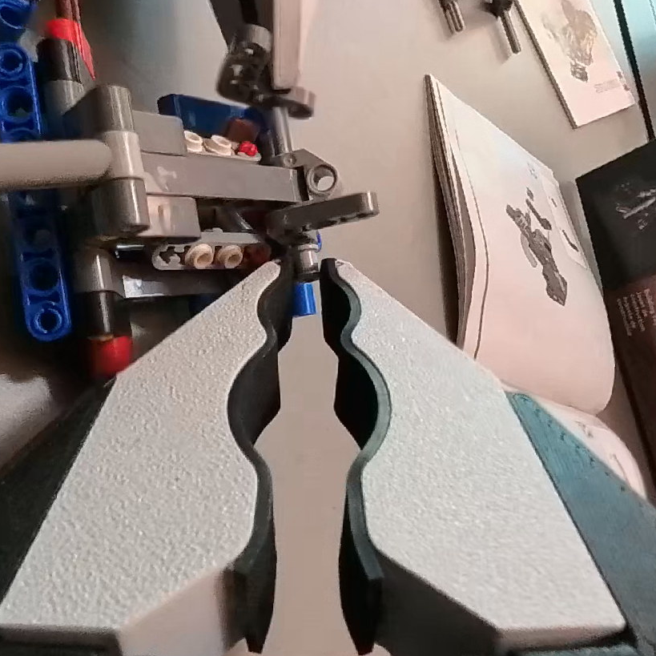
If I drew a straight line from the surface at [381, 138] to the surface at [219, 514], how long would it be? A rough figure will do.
Just about 20 cm.
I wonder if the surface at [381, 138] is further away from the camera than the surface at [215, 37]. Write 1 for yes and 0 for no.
1
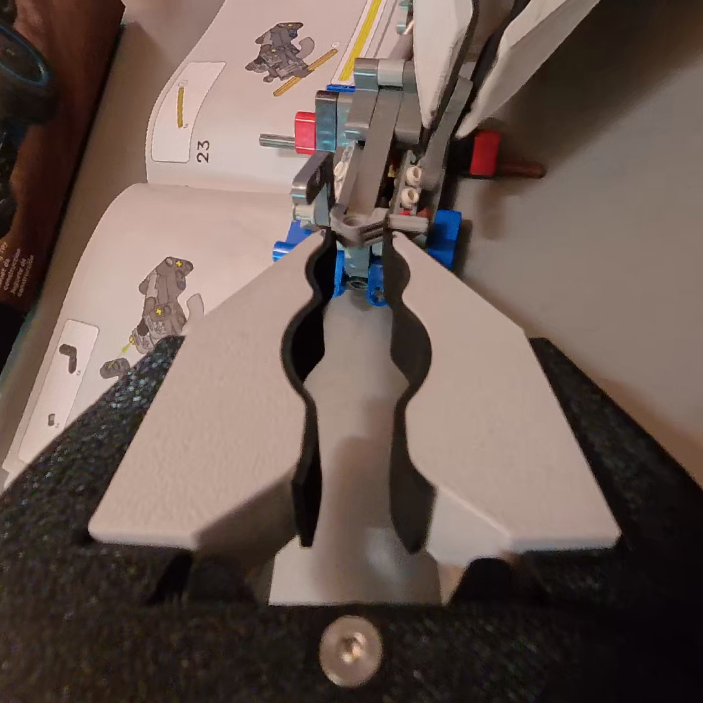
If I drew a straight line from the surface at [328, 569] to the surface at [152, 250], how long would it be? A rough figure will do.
Just about 13 cm.
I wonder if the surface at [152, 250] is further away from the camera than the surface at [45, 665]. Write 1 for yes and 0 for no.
1
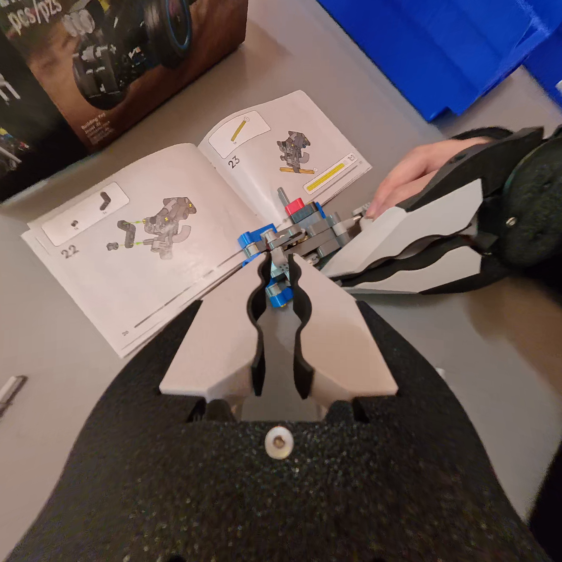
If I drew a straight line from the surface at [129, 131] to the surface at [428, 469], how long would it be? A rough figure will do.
Just about 26 cm.
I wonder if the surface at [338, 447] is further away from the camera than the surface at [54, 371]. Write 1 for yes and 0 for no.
0
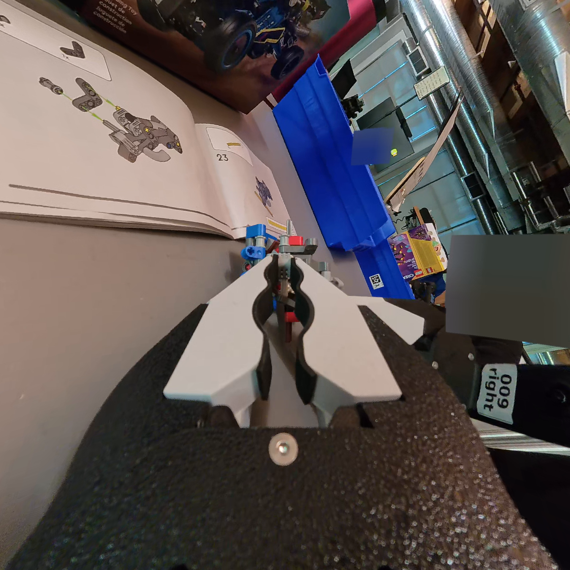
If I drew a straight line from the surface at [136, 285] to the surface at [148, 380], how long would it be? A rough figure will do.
Just about 6 cm.
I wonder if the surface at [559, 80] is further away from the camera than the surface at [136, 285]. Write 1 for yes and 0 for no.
1
